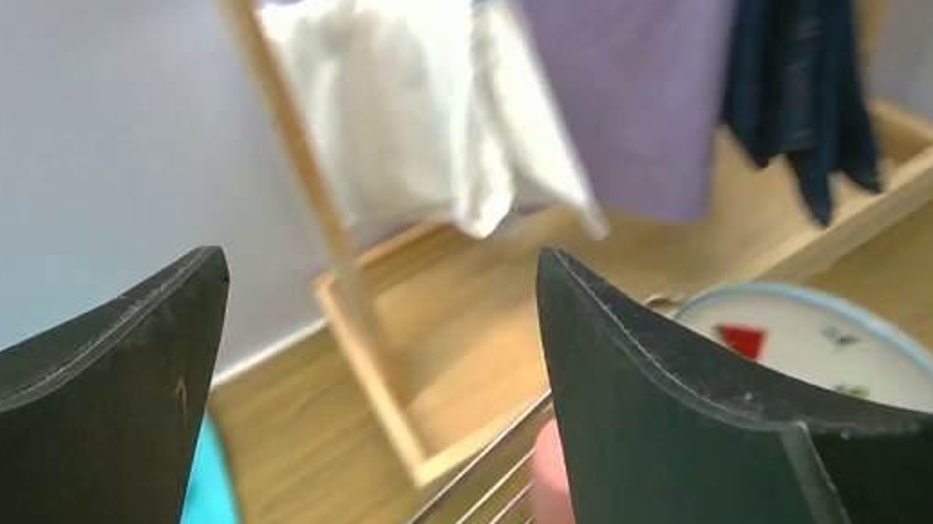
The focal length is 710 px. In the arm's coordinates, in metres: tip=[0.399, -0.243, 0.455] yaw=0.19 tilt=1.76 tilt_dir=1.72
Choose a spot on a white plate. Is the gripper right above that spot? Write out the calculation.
White plate: at (823, 340)
Spot straight below the gripper: below the picture
Error right in the picture ≈ 0.186 m
Error up in the picture ≈ 0.142 m
Picture right, in the arm's axes = (cos(yaw), sin(yaw)) = (cos(0.19), sin(0.19)) = (0.982, 0.189)
Picture up, in the arm's axes = (-sin(yaw), cos(yaw)) = (-0.189, 0.982)
Move = error right * picture right + error up * picture up = 0.186 * (0.982, 0.189) + 0.142 * (-0.189, 0.982) = (0.156, 0.175) m
New position = tip + move = (0.399, -0.243) + (0.156, 0.175) = (0.555, -0.068) m
Distance to move = sqrt(0.156^2 + 0.175^2) = 0.234 m
Lined up (within 0.02 m)? 0.234 >= 0.02, so no
